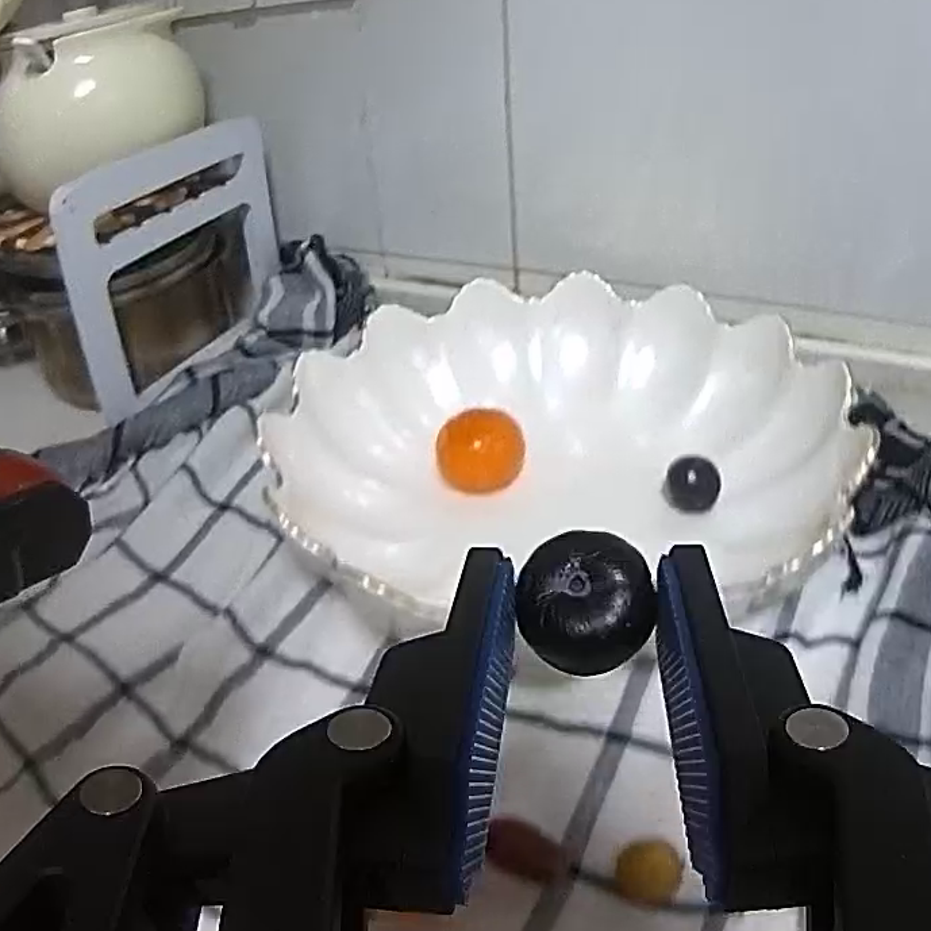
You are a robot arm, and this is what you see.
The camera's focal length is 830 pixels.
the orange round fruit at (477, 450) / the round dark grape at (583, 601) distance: 30 cm
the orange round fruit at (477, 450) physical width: 4 cm
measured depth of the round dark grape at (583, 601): 12 cm
